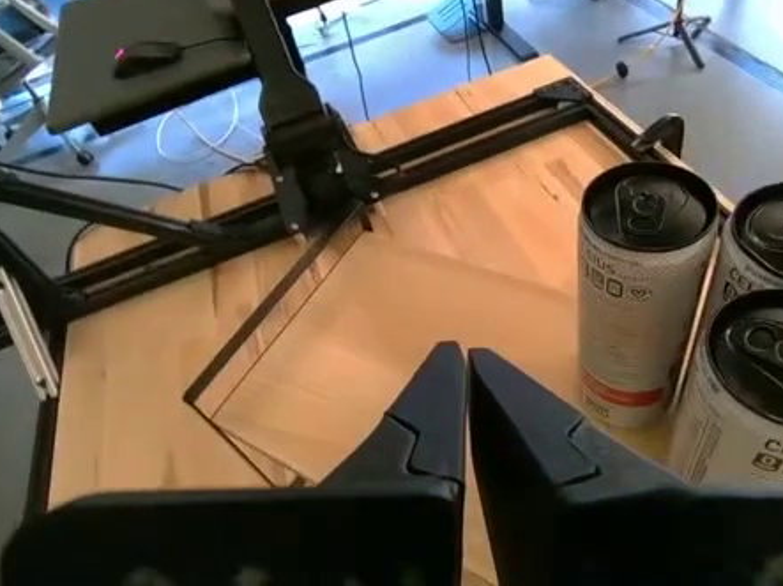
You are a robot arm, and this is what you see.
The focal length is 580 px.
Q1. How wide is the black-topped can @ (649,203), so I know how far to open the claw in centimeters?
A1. Probably around 5.1 cm.

